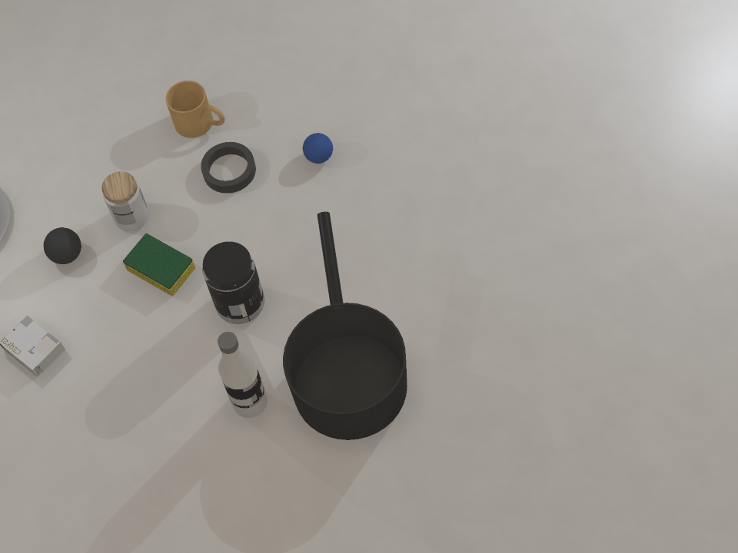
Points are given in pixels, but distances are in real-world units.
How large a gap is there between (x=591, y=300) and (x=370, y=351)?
0.393 metres

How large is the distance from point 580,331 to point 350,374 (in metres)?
0.401

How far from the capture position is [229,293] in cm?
213.4

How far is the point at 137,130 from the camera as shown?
8.085 ft

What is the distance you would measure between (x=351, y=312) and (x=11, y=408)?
0.611m

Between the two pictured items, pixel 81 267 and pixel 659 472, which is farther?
pixel 81 267

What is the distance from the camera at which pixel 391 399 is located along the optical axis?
2.050 meters

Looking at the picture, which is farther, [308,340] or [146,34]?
[146,34]

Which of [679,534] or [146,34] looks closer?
[679,534]

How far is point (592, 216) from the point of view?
229.7 cm

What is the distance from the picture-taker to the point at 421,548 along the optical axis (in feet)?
6.618

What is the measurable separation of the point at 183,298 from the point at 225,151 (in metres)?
0.313

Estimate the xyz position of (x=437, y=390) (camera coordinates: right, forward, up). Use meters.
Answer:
(0.116, 2.150, -0.192)

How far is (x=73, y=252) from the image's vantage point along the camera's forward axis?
7.501 ft

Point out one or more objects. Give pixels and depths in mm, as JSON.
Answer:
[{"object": "bottle", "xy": [241, 377], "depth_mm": 2023}, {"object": "pot", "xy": [345, 361], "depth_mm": 2184}]

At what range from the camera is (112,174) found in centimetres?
228.4

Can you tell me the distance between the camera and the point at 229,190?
2368 mm

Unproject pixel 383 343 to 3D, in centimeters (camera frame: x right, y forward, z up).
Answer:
(2.6, 218.6, -11.5)
